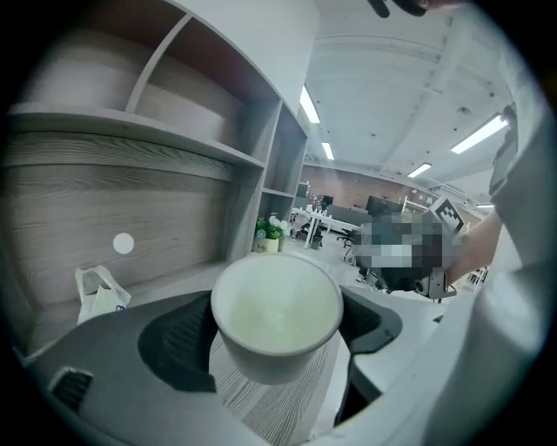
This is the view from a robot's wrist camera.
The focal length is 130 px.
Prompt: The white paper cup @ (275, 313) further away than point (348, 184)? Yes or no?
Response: no

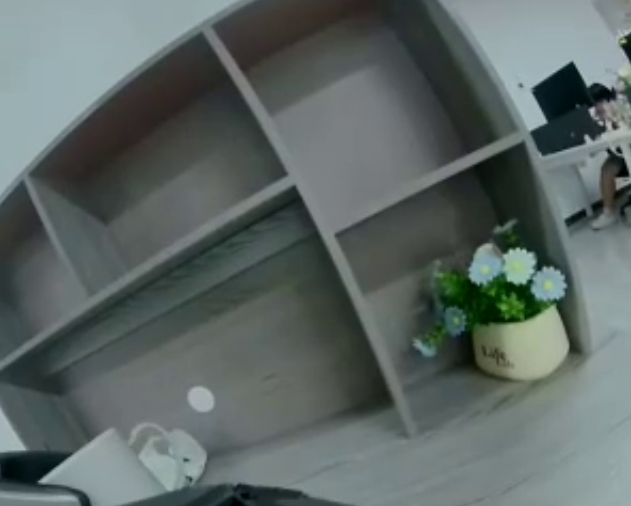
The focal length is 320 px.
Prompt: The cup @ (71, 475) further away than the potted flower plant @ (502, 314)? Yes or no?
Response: no

